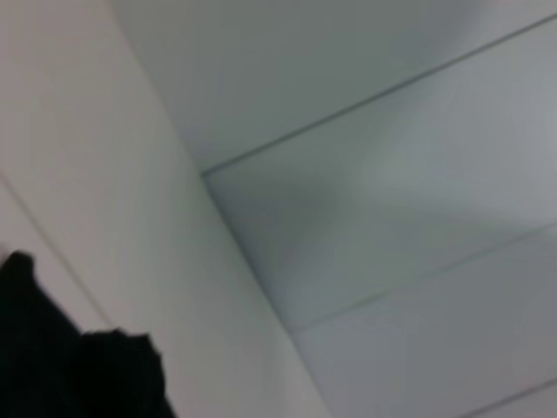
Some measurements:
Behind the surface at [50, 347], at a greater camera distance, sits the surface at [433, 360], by 781mm.
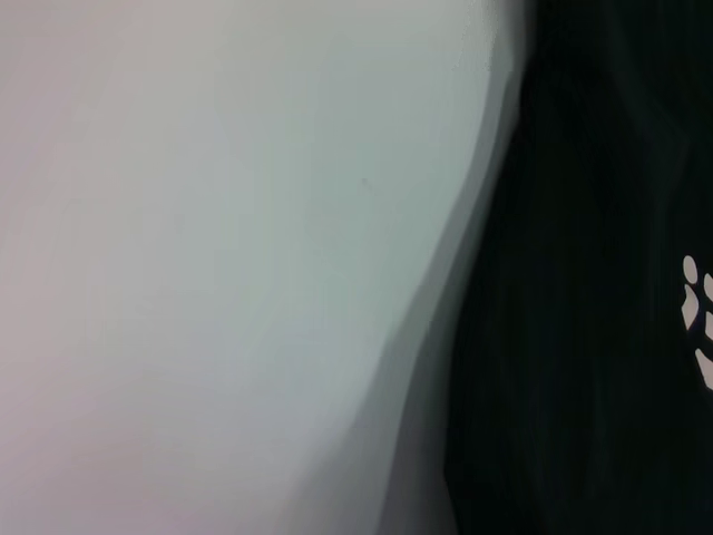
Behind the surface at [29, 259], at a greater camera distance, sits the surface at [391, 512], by 55mm.
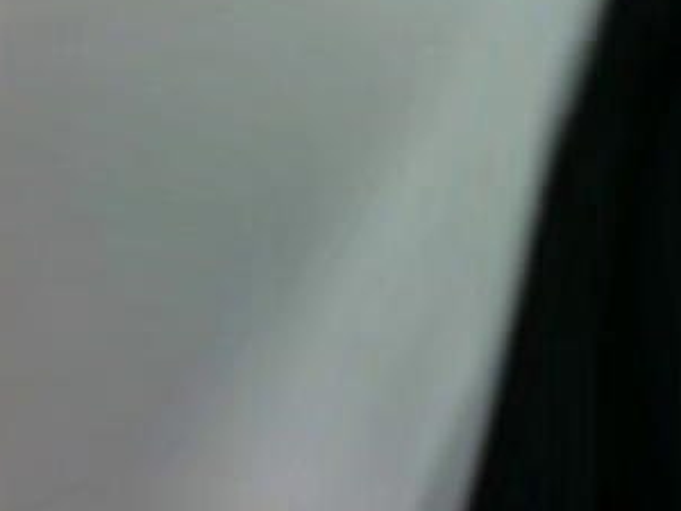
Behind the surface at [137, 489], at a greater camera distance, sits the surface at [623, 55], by 122mm.
